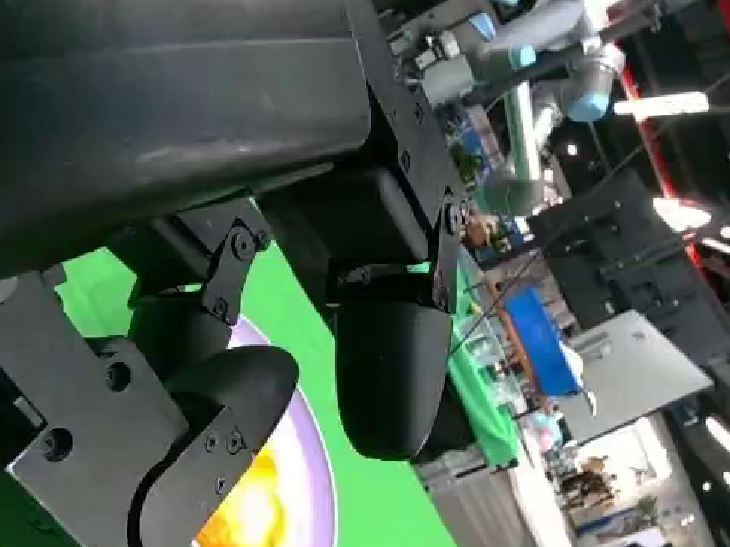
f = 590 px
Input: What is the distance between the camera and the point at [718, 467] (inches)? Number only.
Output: 198.2
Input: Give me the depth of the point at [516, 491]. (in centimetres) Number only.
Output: 123.0
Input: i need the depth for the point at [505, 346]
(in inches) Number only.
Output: 47.9
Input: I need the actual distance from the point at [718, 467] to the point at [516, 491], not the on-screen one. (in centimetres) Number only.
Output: 491.6
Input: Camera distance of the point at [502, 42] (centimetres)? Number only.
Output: 153.8
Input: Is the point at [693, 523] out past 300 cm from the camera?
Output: Yes.
